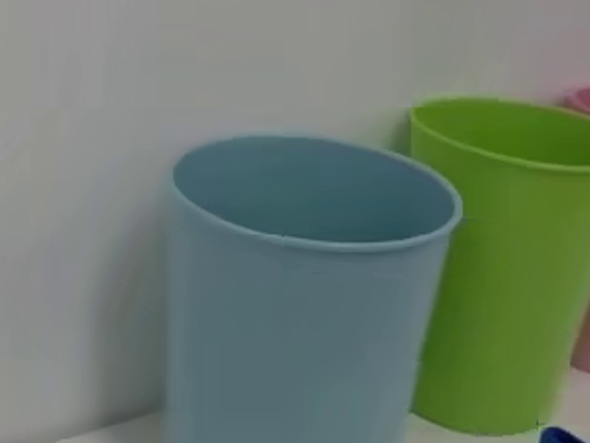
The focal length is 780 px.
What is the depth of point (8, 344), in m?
0.509
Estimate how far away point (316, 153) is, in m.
0.515
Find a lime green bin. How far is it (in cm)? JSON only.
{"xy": [541, 209], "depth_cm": 52.0}
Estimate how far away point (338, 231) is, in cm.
52.8
